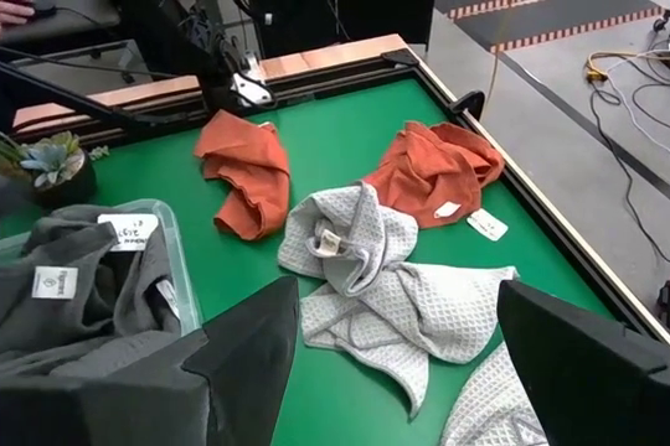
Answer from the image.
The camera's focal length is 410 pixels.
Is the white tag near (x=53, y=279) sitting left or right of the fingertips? Left.
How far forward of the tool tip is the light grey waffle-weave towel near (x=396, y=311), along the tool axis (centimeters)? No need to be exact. 29 cm.
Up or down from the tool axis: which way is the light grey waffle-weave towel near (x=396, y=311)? Down.
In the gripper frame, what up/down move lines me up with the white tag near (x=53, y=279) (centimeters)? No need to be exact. Down: 10 cm.
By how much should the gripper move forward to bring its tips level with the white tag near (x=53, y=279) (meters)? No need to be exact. 0.19 m.
